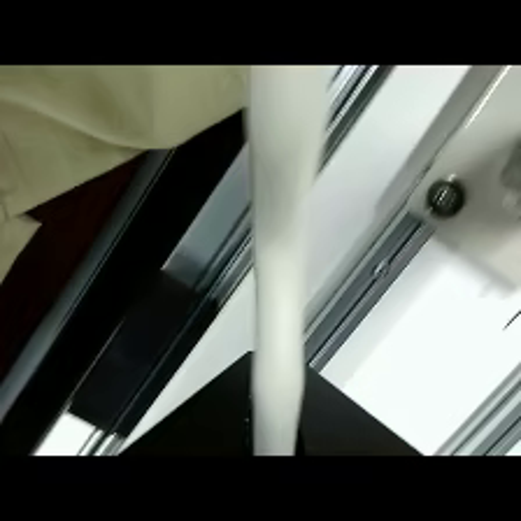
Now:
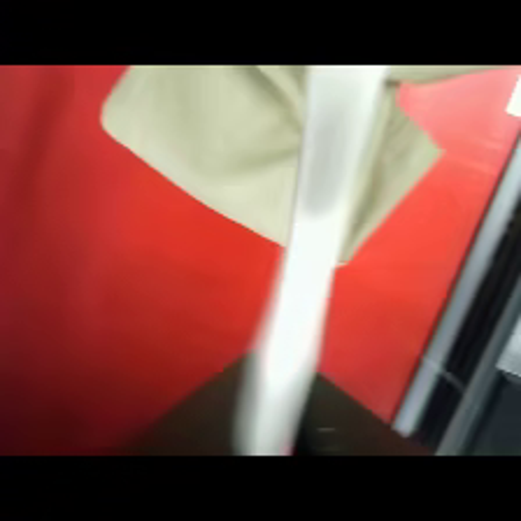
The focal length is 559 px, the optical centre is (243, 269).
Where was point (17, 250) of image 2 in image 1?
out of view
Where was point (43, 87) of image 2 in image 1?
out of view
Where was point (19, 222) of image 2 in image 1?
out of view
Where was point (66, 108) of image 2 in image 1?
out of view
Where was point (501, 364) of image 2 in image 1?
[164, 264]
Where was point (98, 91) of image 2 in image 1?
out of view
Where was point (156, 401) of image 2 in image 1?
out of view
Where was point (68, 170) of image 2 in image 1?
out of view
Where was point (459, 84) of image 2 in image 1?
out of view
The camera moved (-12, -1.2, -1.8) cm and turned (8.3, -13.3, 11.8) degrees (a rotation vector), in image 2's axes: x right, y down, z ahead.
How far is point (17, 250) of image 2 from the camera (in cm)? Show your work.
Match in image 1: out of view, so can't triangulate
Depth by eye ≈ 35.0 cm
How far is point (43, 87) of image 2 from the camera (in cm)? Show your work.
Match in image 1: out of view, so can't triangulate
Depth by eye ≈ 32.3 cm
